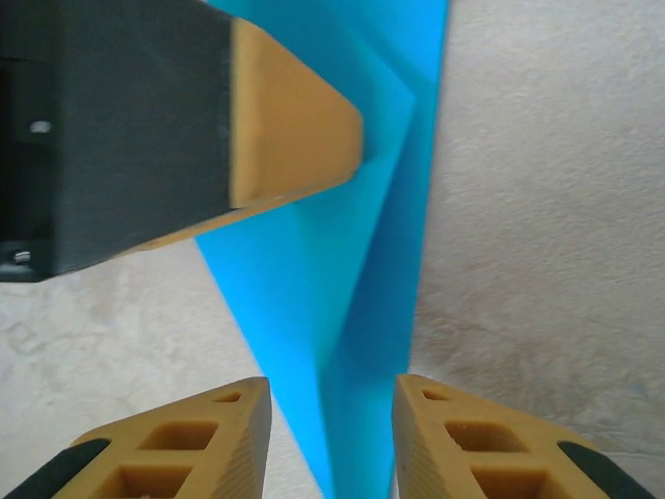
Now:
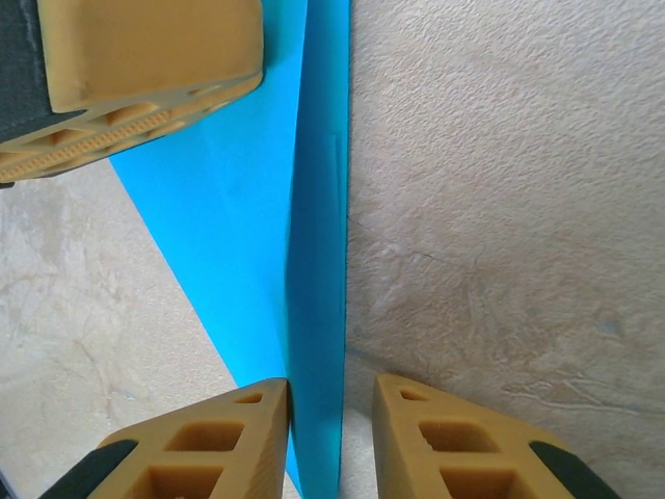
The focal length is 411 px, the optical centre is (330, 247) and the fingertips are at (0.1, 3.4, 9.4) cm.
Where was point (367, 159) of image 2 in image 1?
[432, 251]
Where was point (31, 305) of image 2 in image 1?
[70, 362]
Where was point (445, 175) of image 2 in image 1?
[498, 267]
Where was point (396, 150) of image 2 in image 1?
[456, 245]
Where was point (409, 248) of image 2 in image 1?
[468, 323]
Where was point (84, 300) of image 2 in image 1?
[134, 360]
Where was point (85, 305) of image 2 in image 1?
[135, 364]
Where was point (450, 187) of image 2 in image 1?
[502, 277]
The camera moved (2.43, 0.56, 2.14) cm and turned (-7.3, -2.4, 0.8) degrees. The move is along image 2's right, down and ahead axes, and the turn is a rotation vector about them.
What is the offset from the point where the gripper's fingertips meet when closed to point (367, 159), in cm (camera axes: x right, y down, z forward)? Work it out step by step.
In image 1: (432, 251)
Lens distortion: small
Corrected for the turn = (432, 251) rotated by (7.3, 2.4, -0.8) degrees = (451, 197)
Disparity in x = 451 - 367 = 84 px
Pixels from centre = 451 - 330 = 121 px
Depth = (focal length · move right - pixels from centre · move ahead) / disparity = (411 · 2.43 - 121 · 2.14) / 84 = (998.73 - 258.94) / 84 = 739.79 / 84 = 8.8 cm
Right of the camera = (x - centre x) · depth / focal length = (367 - 330) · 8.8 / 411 = 0.8 cm
Down from the camera = (y - centre y) · depth / focal length = (159 - 247) · 8.8 / 411 = -1.9 cm
Offset = (right, down, depth) - fingertips = (0.8, -1.9, 8.8) - (0.1, 3.4, 9.4) = (0.7, -5.3, -0.6) cm
Between the fingers? no
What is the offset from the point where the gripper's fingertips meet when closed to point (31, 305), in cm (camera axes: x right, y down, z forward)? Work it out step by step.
In image 1: (70, 362)
Lens distortion: small
Corrected for the turn = (70, 362) rotated by (7.3, 2.4, -0.8) degrees = (101, 308)
Disparity in x = 101 - 31 = 70 px
Pixels from centre = 101 - 330 = -229 px
Depth = (focal length · move right - pixels from centre · move ahead) / disparity = (411 · 2.43 - (-229) · 2.14) / 70 = (998.73 - (-490.06)) / 70 = 1488.79 / 70 = 21.3 cm
Right of the camera ≈ -15.7 cm
Down from the camera ≈ 3.0 cm
Offset = (right, down, depth) - fingertips = (-15.7, 3.0, 21.3) - (0.1, 3.4, 9.4) = (-15.8, -0.4, 11.9) cm
Between the fingers? no
